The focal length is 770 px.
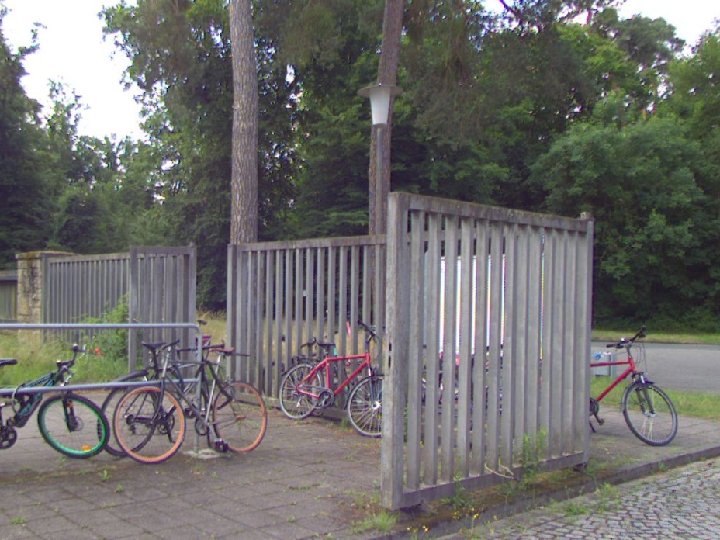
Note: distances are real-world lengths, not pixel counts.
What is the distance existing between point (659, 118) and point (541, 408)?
1479 inches

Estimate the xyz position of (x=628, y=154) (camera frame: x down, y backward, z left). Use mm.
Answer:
(-5614, -42432, -13389)

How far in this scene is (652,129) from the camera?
140ft

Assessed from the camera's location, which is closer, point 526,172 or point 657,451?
point 657,451

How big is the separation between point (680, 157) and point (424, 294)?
42574mm

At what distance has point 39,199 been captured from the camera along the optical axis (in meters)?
46.5

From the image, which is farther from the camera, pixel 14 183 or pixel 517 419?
pixel 14 183

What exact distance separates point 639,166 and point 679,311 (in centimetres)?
1126

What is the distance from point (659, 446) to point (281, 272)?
475 cm

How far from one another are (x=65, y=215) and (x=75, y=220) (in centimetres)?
68

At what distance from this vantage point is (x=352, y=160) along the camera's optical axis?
40961 millimetres

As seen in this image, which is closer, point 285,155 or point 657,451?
point 657,451

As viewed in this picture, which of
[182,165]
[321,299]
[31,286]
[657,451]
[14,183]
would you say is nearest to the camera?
[657,451]

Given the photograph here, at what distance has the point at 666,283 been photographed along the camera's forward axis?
51197 millimetres

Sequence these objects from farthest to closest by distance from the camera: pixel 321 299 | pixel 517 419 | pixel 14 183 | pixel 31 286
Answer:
1. pixel 14 183
2. pixel 31 286
3. pixel 321 299
4. pixel 517 419

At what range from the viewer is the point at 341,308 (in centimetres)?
928

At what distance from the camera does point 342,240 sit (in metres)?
9.33

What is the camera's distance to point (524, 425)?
6.56m

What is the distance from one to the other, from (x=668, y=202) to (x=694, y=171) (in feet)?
6.19

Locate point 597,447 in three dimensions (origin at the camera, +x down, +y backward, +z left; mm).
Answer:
(1799, -8520, -2431)

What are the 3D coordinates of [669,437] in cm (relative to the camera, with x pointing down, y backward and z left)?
(183, -934, -342)

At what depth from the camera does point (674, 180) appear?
42.6m

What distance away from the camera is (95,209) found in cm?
4395
